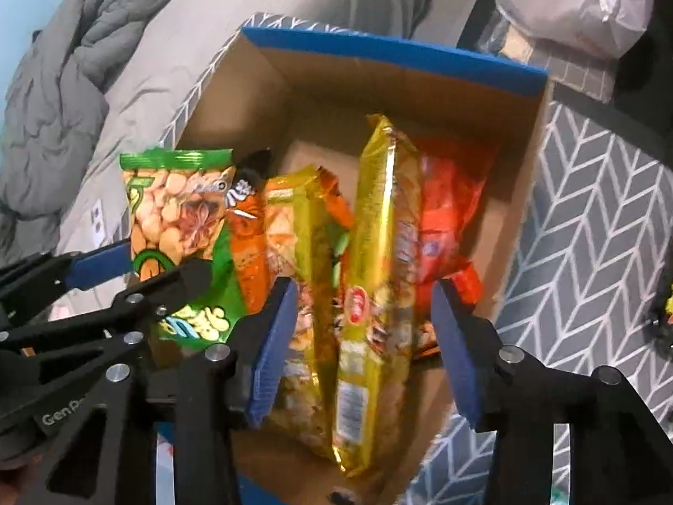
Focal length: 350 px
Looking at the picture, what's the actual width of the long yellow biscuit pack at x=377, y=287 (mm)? 44 millimetres
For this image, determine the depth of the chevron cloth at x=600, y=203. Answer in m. 0.225 metres
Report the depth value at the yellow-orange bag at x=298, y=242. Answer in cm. 20.6 centimetres
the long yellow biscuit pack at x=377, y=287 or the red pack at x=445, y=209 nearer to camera the long yellow biscuit pack
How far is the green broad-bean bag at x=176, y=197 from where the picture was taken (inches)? 6.1 inches
